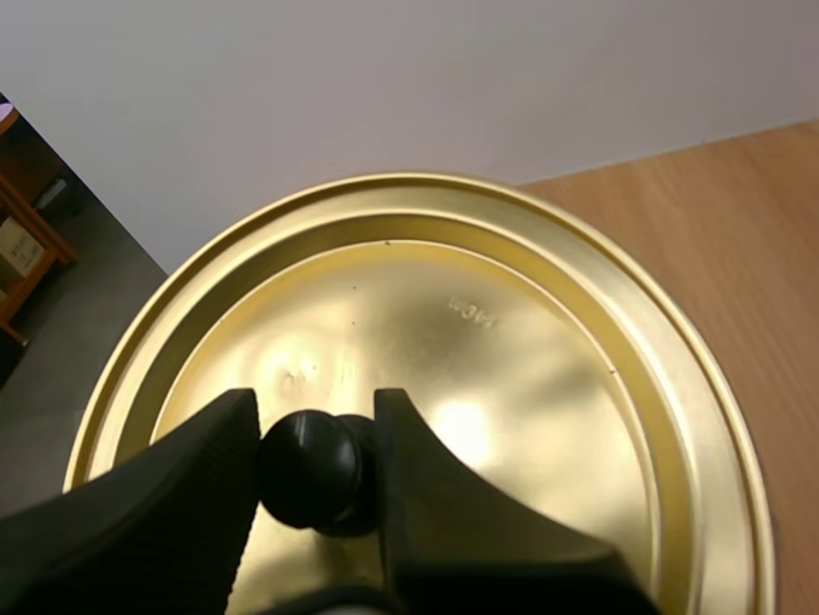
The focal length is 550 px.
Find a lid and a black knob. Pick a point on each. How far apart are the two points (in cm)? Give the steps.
Lid: at (456, 291), depth ≈ 15.8 cm
Black knob: at (314, 462), depth ≈ 11.2 cm
Difference across the image ≈ 4.8 cm
Depth difference = 15.8 − 11.2 = 4.6 cm
Distance = √(difference across the image² + depth difference²) = √(4.8² + 4.6²) = 6.6 cm
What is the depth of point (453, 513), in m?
0.065
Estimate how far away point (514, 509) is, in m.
0.067
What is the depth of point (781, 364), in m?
0.323
